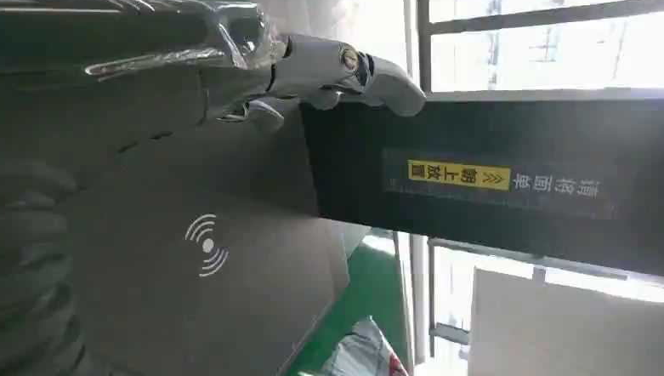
Find the depth of the spot at (89, 328). Use cm.
Around 23.1 centimeters.

What's the spatial distance between the spot at (105, 347) and the spot at (138, 366) in cm?
Looks like 3.6 centimeters.

Compare the depth of the spot at (138, 366) and the spot at (83, 307); which is closer to the camera?
The spot at (83, 307) is closer.

how far away is the spot at (105, 347) from the camera in this shot
Use cm.
24.1 centimeters, roughly.

What is the depth value of the spot at (77, 268) in cm?
Estimated at 22.4 centimeters.

How far would I have to move to get from the spot at (89, 328) to the spot at (77, 268) in a straight line in cm?
Close to 4.2 centimeters.

